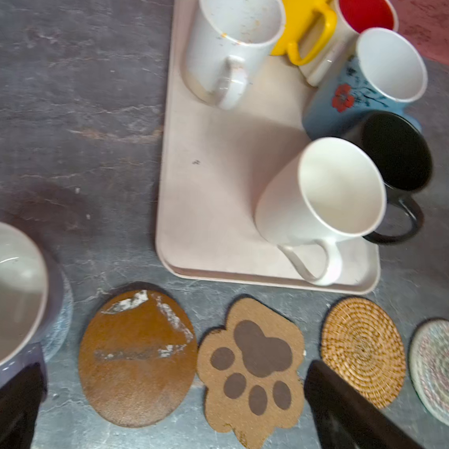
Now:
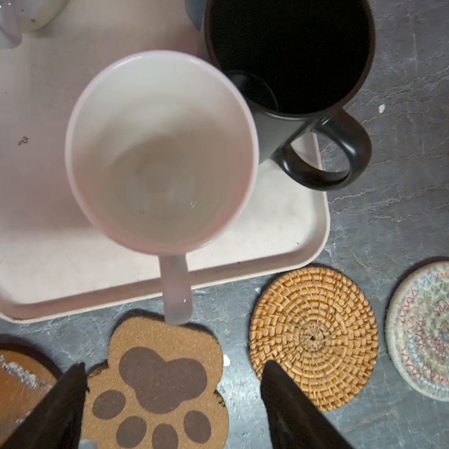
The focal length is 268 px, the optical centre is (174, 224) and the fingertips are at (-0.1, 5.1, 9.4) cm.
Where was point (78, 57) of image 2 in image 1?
[237, 126]
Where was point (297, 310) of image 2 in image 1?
[354, 326]
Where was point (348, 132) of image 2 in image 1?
[414, 209]
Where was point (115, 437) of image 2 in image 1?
[223, 386]
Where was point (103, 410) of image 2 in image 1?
[218, 362]
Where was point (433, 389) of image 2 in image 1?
[442, 413]
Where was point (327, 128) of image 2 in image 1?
[402, 204]
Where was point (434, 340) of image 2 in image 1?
[441, 375]
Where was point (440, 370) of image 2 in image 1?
[446, 399]
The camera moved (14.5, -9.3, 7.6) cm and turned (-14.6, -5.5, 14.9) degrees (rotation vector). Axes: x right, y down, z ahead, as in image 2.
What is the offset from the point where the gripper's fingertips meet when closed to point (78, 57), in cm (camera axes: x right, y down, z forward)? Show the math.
Same point in image 1: (237, 126)
Lens distortion: small
With the camera's turn undone = (237, 126) rotated by (14.6, 5.5, -14.9) degrees = (234, 15)
Disparity in x = 234 - 78 = 156 px
Pixels from centre = 234 - 174 = 60 px
Depth = (focal length * move right - pixels from centre * move ahead) / disparity = (268 * 14.5 - 60 * 7.6) / 156 = (3886 - 456) / 156 = 3430 / 156 = 22.0 cm
Right of the camera: about -7.9 cm
Down from the camera: about -12.8 cm
From the fingertips = (right, down, depth) - fingertips = (-7.9, -12.8, 22.0) - (-0.1, 5.1, 9.4) = (-7.8, -17.9, 12.6) cm
Would closing now pinch that exact spot? no
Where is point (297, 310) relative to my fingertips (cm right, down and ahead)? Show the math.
Same point in image 1: (354, 326)
Lens distortion: small
With the camera's turn undone = (354, 326) rotated by (14.6, 5.5, -14.9) degrees = (398, 205)
Disparity in y = 205 - 310 = -105 px
Pixels from centre = 205 - 224 = -19 px
Depth = (focal length * move down - pixels from centre * move ahead) / disparity = (268 * (-9.3) - (-19) * 7.6) / (-105) = (-2492.4 - (-144.4)) / (-105) = -2348 / (-105) = 22.4 cm
Right of the camera: about 10.3 cm
Down from the camera: about 6.7 cm
From the fingertips = (right, down, depth) - fingertips = (10.3, 6.7, 22.4) - (-0.1, 5.1, 9.4) = (10.4, 1.6, 13.0) cm
Would closing now pinch that exact spot? no
